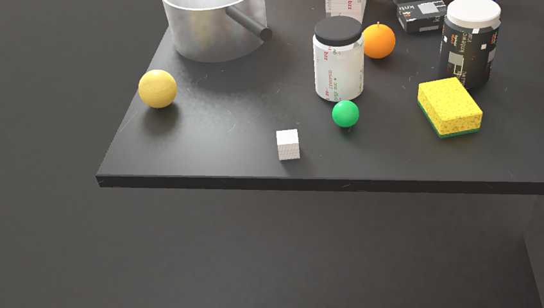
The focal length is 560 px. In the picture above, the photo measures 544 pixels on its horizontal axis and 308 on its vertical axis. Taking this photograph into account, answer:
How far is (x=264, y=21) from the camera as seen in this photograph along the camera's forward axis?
111.3cm

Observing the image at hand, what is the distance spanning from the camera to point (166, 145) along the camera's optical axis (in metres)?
0.916

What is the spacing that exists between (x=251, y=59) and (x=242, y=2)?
11.4 cm

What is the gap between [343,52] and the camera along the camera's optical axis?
0.883m

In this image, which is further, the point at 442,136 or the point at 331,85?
the point at 331,85

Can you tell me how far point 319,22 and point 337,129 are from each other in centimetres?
17.8

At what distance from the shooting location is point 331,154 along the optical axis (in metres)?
0.863

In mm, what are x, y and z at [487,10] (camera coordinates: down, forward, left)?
(-226, 879, -340)

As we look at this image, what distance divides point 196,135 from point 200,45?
0.223 m

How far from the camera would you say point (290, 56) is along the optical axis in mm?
1079

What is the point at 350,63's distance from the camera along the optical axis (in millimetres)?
900

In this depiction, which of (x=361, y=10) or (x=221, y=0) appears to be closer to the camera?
(x=361, y=10)

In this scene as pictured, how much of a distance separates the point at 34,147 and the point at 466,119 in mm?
2003

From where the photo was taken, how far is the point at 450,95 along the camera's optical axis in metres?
0.879

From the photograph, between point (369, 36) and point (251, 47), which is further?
point (251, 47)

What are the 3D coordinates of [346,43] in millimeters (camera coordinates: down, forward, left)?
(-174, 878, -117)

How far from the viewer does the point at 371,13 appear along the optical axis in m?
1.170
